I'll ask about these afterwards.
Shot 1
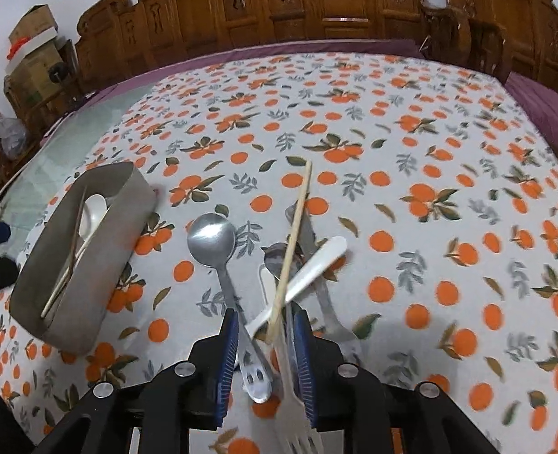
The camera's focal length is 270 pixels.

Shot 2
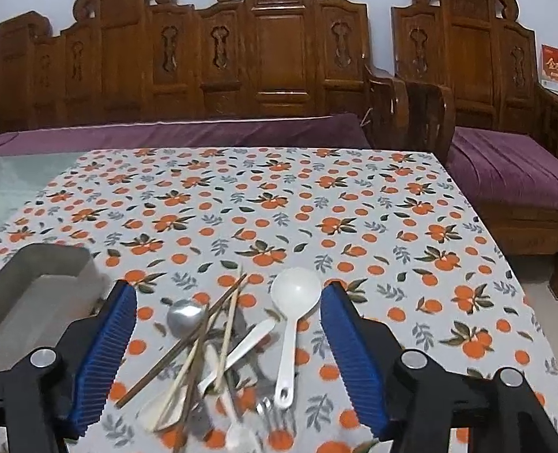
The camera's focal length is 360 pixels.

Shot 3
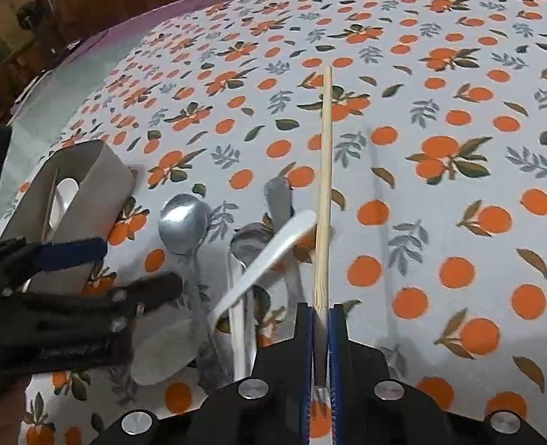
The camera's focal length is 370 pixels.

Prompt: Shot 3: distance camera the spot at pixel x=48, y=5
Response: 1549 millimeters.

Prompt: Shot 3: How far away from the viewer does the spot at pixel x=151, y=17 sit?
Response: 1262 millimeters.

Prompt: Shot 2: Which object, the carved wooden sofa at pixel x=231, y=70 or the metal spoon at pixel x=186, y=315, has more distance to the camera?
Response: The carved wooden sofa.

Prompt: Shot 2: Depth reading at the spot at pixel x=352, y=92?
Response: 1294 millimeters.

